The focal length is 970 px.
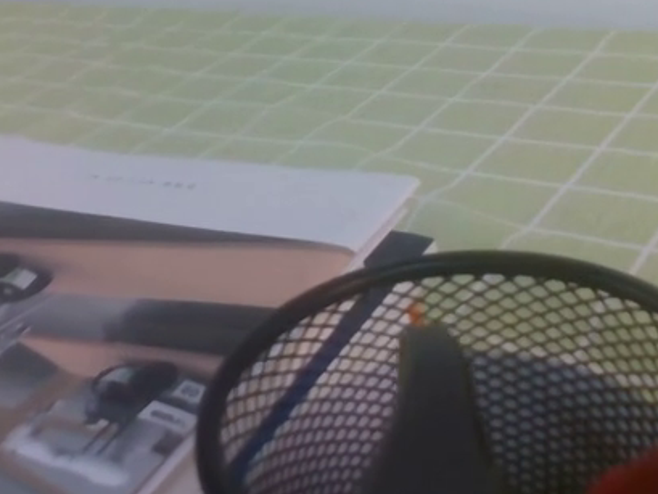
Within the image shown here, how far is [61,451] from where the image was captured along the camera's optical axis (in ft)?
0.730

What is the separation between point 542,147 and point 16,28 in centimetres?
50.3

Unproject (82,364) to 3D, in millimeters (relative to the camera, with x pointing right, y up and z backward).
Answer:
(-64, -31, -252)

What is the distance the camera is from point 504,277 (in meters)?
0.212

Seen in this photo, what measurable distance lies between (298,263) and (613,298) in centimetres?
10.2

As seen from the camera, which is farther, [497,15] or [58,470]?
[497,15]

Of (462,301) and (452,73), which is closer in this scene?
(462,301)

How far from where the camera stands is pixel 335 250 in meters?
0.287

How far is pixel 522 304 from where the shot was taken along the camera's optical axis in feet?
0.705

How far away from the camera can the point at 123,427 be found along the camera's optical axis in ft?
0.744

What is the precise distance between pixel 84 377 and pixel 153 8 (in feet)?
1.954

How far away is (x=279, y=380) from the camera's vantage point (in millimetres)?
205

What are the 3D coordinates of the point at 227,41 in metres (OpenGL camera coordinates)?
(-0.073, 0.148, -0.692)

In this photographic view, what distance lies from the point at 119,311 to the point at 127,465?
0.065 metres

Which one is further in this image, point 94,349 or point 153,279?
point 153,279

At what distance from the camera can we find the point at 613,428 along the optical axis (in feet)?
0.683

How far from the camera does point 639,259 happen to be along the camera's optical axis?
0.385 metres

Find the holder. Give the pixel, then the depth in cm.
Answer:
(311, 432), 20.6 cm
